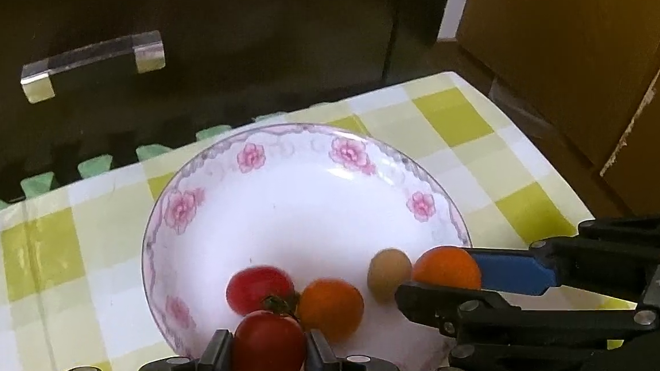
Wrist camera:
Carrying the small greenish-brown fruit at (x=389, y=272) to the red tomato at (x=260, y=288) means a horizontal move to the left in the frame.
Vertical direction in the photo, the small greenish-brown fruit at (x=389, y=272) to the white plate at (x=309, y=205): up.
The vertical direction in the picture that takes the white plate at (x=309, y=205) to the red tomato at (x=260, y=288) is down.
